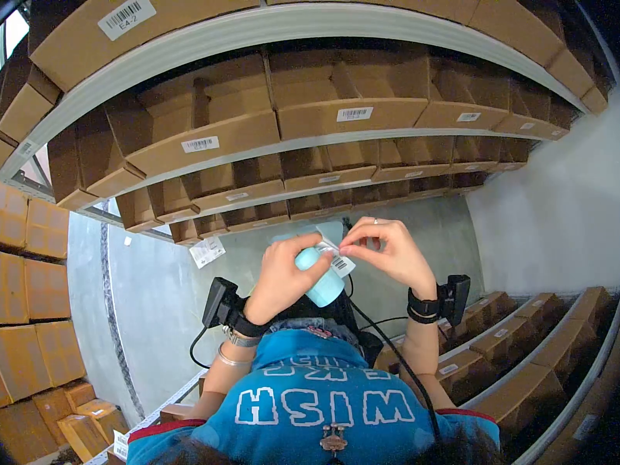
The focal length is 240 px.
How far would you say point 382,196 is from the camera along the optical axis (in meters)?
1.331

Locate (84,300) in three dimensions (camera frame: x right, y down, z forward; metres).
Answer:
(-2.029, 0.648, 1.353)

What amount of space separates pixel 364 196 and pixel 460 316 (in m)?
1.046

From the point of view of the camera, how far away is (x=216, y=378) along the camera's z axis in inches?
11.17

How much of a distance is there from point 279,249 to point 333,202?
1012mm

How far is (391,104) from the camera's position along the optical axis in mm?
411

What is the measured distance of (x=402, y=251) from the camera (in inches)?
10.97

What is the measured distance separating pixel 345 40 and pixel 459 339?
167.7 cm

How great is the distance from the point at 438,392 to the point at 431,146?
85.0 centimetres

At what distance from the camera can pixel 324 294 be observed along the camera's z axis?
0.305 meters

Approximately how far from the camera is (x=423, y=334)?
30.5 cm

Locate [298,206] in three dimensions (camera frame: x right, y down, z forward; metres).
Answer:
(-0.057, -0.133, 1.229)

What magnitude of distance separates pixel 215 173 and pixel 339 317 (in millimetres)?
681

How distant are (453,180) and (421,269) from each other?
138.7cm

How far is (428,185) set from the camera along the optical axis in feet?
4.431

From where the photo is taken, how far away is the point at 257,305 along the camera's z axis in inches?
11.08

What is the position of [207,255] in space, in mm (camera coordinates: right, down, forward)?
(-655, 151, 1430)

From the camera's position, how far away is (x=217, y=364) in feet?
0.973
